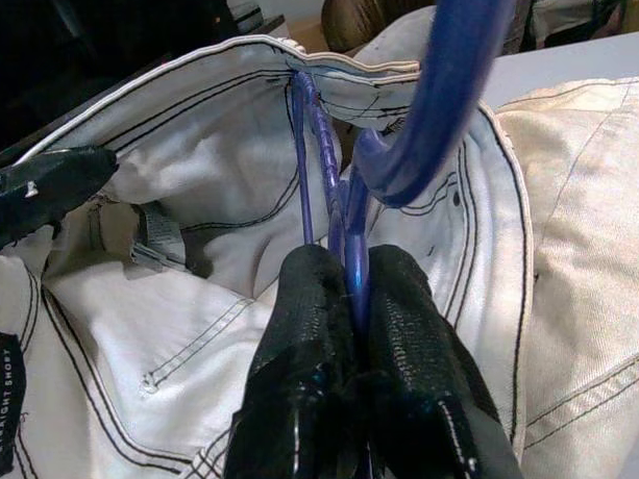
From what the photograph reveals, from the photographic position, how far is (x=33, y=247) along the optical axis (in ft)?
0.73

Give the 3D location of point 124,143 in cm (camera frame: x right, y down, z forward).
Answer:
(-10.3, -5.1, 22.4)

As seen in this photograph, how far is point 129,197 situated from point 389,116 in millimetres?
152

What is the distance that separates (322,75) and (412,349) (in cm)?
16.7

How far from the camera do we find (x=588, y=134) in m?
0.26

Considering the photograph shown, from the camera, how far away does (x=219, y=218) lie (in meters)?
0.28

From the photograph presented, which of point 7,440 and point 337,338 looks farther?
point 7,440

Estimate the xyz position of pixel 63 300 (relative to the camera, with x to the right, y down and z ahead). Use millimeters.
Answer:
(-137, 32, 227)

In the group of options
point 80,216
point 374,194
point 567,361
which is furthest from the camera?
point 80,216

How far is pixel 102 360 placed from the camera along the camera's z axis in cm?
21.8

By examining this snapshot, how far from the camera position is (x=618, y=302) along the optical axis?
0.19m

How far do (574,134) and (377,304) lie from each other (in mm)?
253

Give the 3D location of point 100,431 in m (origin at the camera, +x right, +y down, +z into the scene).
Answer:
(-0.107, 0.094, 0.209)

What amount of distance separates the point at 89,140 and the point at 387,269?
19.3cm

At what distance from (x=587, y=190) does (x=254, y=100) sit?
18.7cm

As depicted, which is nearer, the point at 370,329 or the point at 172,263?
the point at 370,329

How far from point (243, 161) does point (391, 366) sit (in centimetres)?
21.2

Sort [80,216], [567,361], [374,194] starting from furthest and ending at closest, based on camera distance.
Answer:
[80,216]
[567,361]
[374,194]

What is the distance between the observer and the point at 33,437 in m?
0.19

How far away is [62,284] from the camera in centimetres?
23.1

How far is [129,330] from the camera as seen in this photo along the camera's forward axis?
0.22 meters

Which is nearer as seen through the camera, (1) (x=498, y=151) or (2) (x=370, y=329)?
(2) (x=370, y=329)

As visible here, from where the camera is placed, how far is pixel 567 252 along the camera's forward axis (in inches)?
8.37
